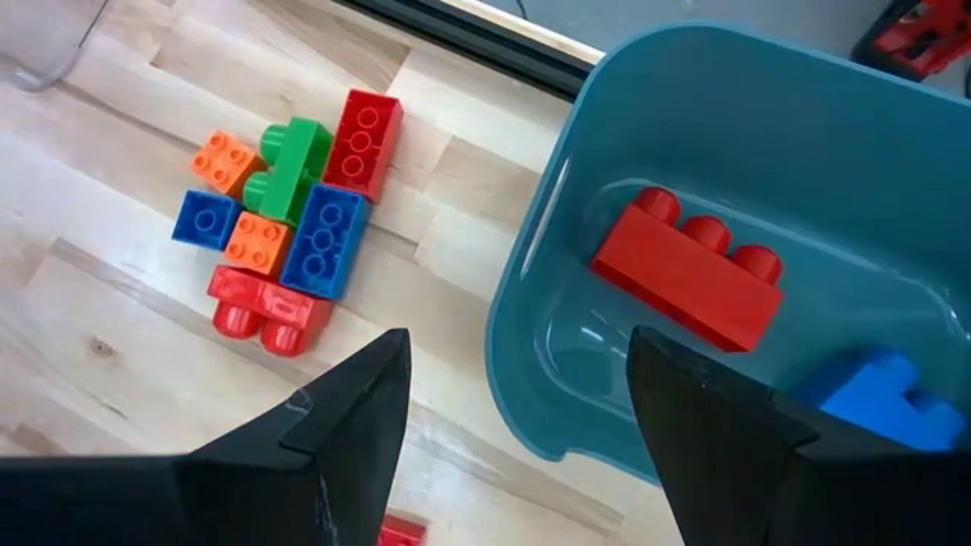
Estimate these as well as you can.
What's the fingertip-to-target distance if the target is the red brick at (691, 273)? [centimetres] 18.5 cm
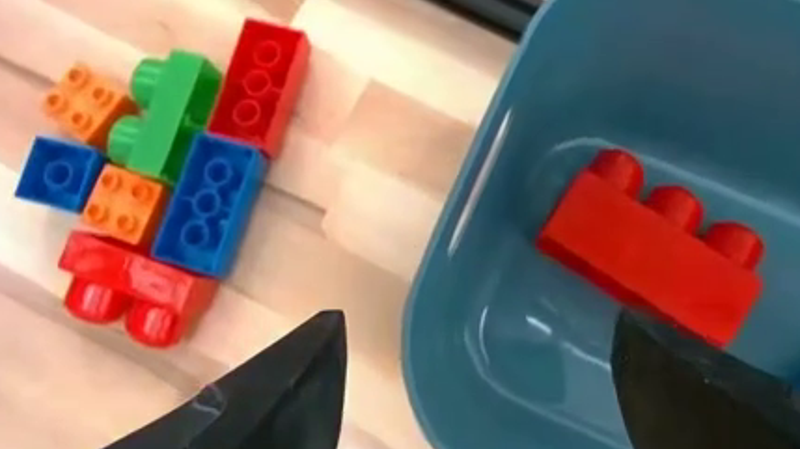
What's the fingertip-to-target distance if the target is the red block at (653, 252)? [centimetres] 18.2 cm
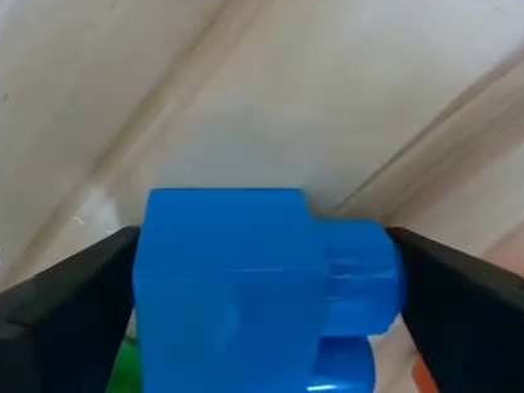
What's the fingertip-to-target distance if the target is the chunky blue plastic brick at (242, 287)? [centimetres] 3.4 cm
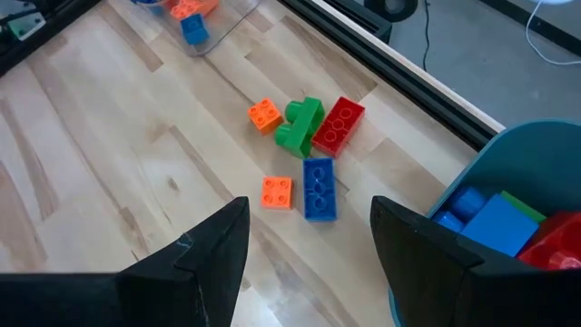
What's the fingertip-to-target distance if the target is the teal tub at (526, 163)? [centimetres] 21.9 cm
